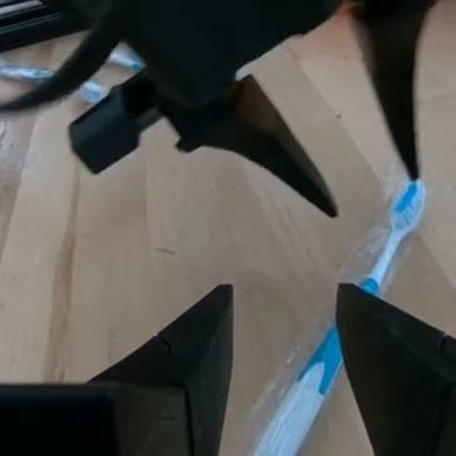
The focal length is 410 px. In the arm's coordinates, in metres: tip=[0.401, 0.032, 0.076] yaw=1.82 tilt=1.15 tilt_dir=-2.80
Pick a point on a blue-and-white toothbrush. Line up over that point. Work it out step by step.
Blue-and-white toothbrush: pixel (288, 428)
Going straight down, the gripper lands at: (307, 403)
Error right in the picture: about -0.008 m
Error up in the picture: about -0.008 m
Picture right, in the arm's axes = (cos(yaw), sin(yaw)) = (cos(1.82), sin(1.82)) = (-0.247, 0.969)
Picture up, in the arm's axes = (-sin(yaw), cos(yaw)) = (-0.969, -0.247)
Move = error right * picture right + error up * picture up = -0.008 * (-0.247, 0.969) + (-0.008) * (-0.969, -0.247) = (0.010, -0.006) m
Goal = tip + move = (0.401, 0.032) + (0.010, -0.006) = (0.411, 0.026) m
Length of the move = sqrt(0.010^2 + (-0.006)^2) = 0.012 m
Lined up before moving (within 0.02 m)? 0.012 < 0.02, so yes
